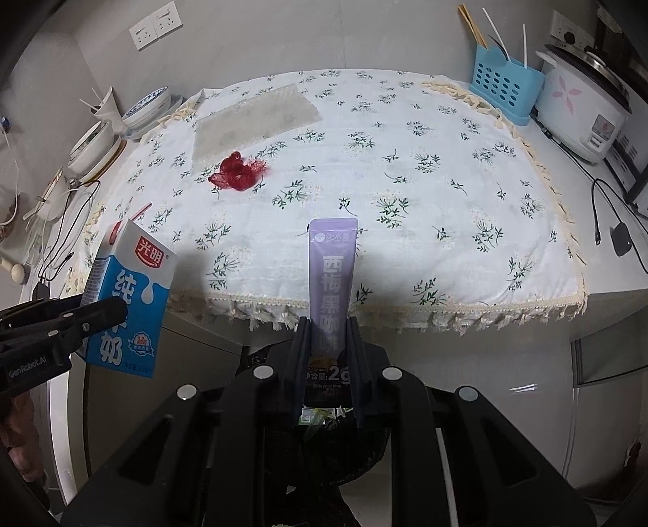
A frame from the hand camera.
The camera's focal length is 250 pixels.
how wide the purple wrapper is (cm)? Digits only.
2.2

Not the pixel distance, the real one: how far is the purple wrapper located at (331, 238) from the white floral cloth located at (464, 238) (cm)? Digits only.
17.4

Which one is closer up, the purple wrapper or the white floral cloth?
purple wrapper

Measure longest side of the purple wrapper. (in cm) Digits only.
7.6

